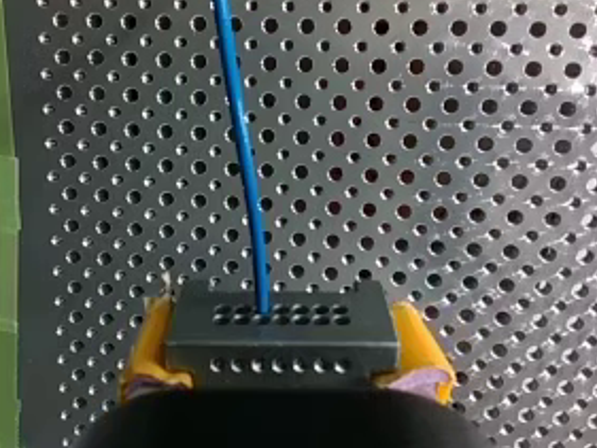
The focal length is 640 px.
Is the perforated metal table at pixel 508,170 nearer to the camera than pixel 22,419, or the other way round? Answer in JSON.
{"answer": "perforated metal table at pixel 508,170"}
